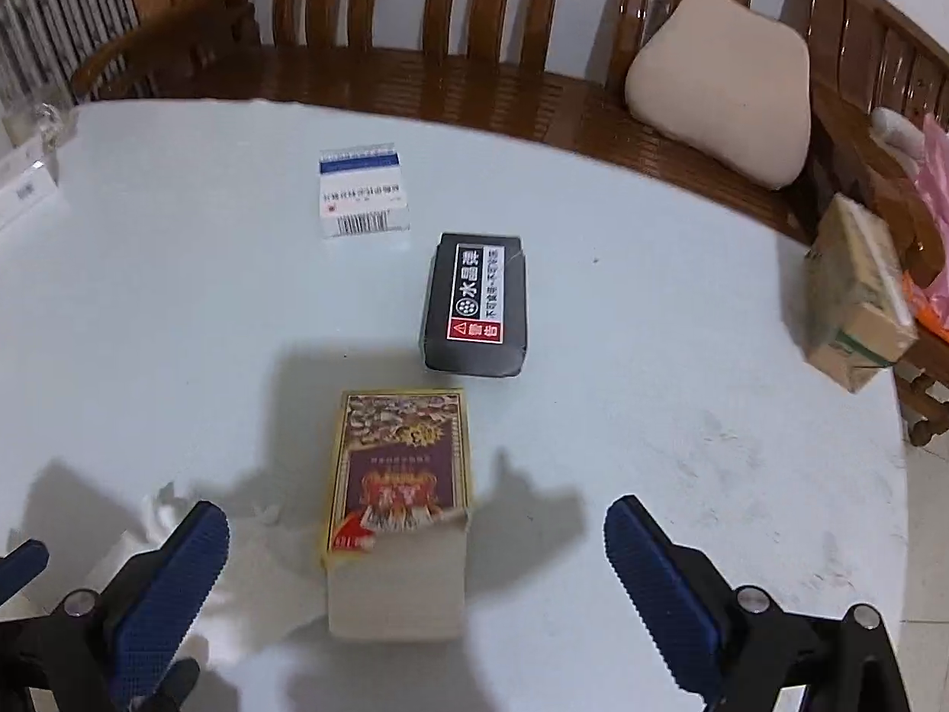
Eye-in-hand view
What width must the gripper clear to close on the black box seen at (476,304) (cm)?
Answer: 5.3 centimetres.
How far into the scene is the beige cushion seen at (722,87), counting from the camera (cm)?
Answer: 66.5 centimetres.
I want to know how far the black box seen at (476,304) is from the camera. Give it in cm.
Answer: 24.5 centimetres.
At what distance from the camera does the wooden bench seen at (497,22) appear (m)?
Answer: 0.884 metres.
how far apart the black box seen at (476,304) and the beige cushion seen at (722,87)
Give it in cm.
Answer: 89.4 centimetres.
